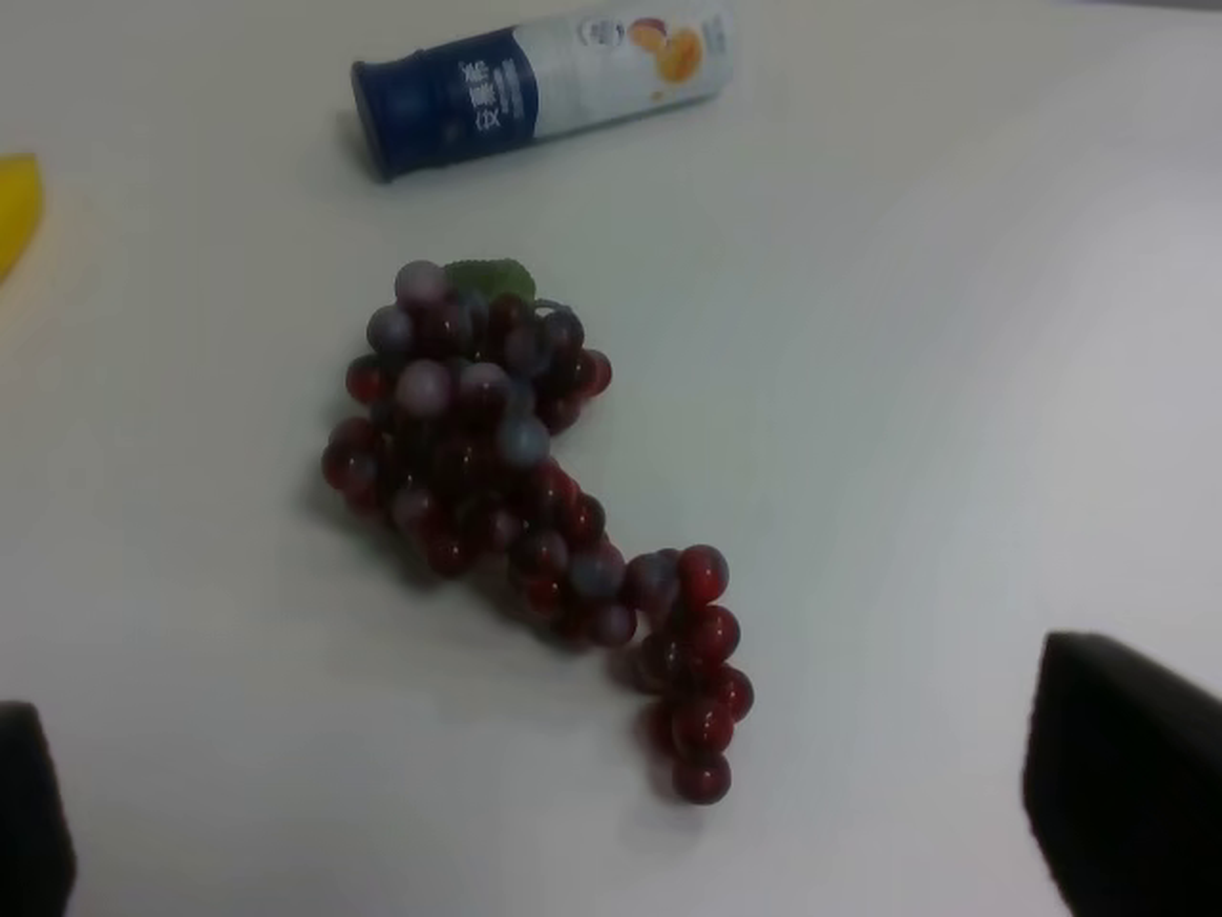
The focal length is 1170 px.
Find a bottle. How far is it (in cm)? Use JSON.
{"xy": [489, 94], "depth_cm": 50.5}
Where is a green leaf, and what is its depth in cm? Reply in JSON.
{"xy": [493, 277], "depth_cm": 45.7}
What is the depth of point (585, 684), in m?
0.398
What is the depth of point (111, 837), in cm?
36.6
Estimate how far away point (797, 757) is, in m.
0.387
